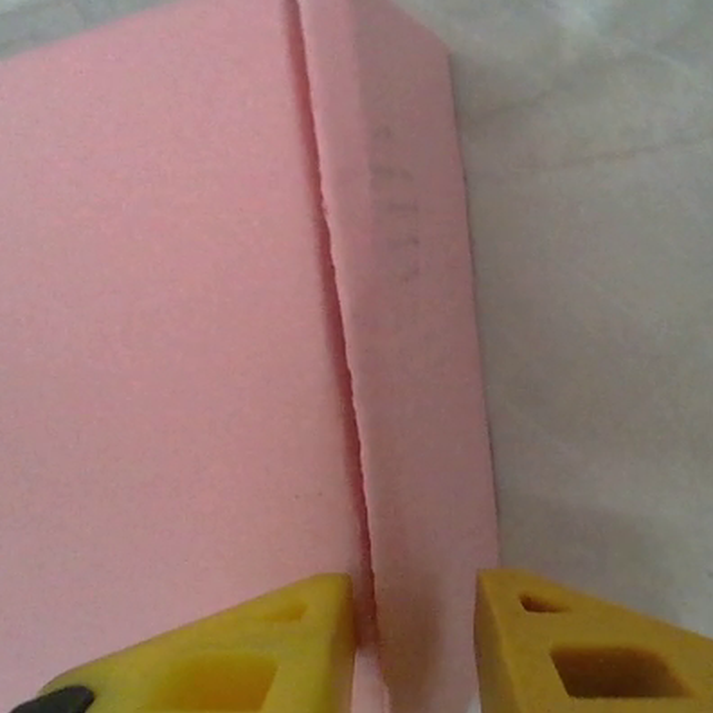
If this photo were rotated a quarter turn anticlockwise, which part would the pink paper box at pixel 155,346 end up in, top or bottom?
bottom
If the robot was trying to centre the pink paper box at pixel 155,346, did its aim overshoot to the right?
yes
